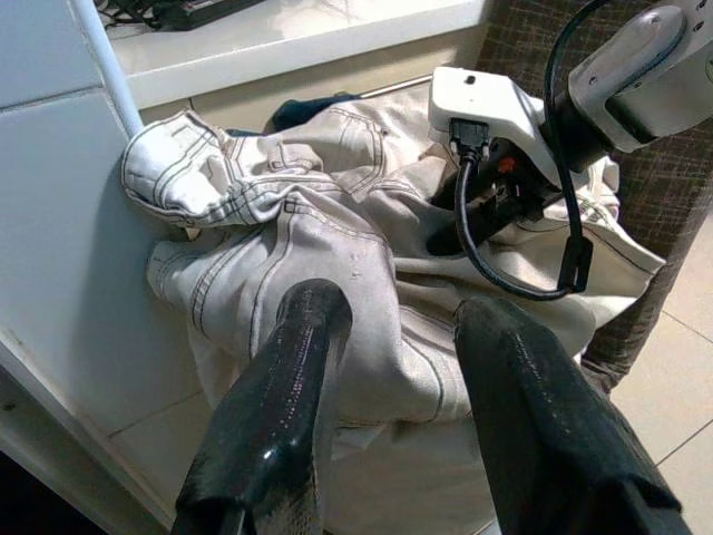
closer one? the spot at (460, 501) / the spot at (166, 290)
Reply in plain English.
Closer: the spot at (166, 290)

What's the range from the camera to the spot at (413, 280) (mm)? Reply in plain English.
Somewhere near 291 mm.

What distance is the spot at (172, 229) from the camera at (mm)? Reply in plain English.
It's roughly 314 mm from the lens.

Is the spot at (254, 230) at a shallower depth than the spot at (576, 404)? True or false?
False

